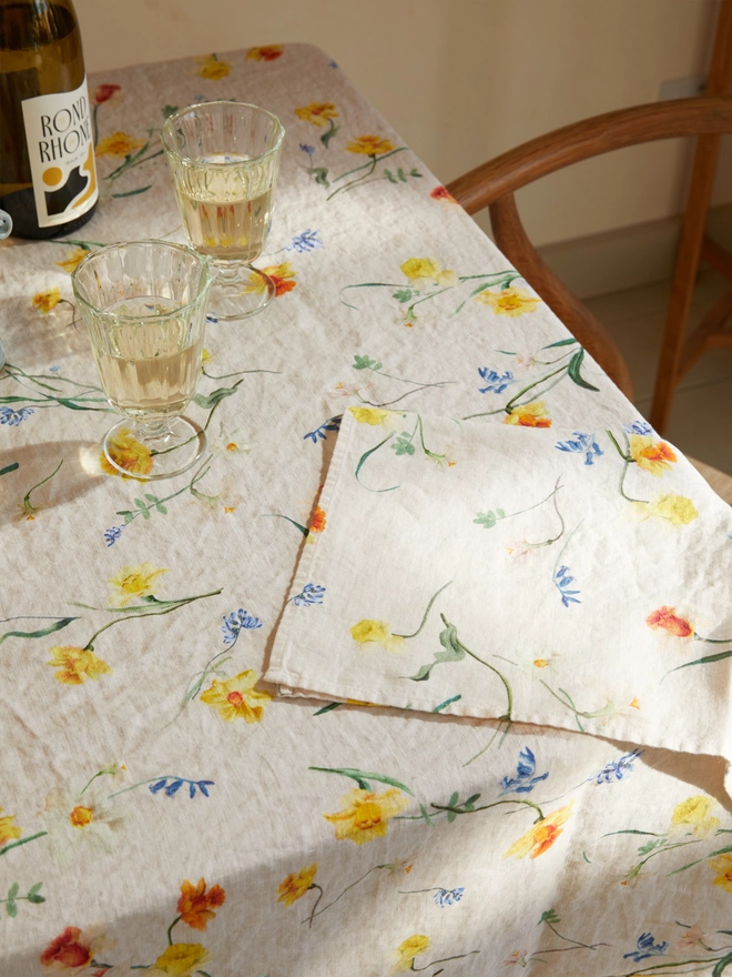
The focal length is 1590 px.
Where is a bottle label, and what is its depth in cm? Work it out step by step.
Position in the image: (61, 154)
Edges: (58, 92), (63, 223)
Span in the image = √((63 - 58)² + (223 - 92)²) = 131 px
True span ≈ 8.7 cm
Depth = focal length × true span / span in the image = 1590 × 8.7 / 131 = 105.6 cm
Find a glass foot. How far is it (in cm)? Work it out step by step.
Position in the image: (154, 447)
Edges: (104, 452), (205, 443)
Span in the image = √((205 - 104)² + (452 - 443)²) = 101 px
True span ≈ 6.2 cm
Depth = focal length × true span / span in the image = 1590 × 6.2 / 101 = 97.6 cm
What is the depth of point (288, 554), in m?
0.91
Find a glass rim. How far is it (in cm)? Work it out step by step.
Position in the image: (139, 318)
Edges: (71, 286), (212, 275)
Span in the image = √((212 - 71)² + (286 - 275)²) = 141 px
True span ≈ 8.2 cm
Depth = focal length × true span / span in the image = 1590 × 8.2 / 141 = 92.5 cm
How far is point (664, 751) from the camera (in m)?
0.84
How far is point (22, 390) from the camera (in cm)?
99.7
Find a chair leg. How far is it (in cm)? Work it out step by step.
Position in the image: (684, 278)
Edges: (658, 431), (711, 136)
Span in the image = √((711 - 658)² + (431 - 136)²) = 300 px
True span ≈ 34.8 cm
Depth = focal length × true span / span in the image = 1590 × 34.8 / 300 = 184.4 cm
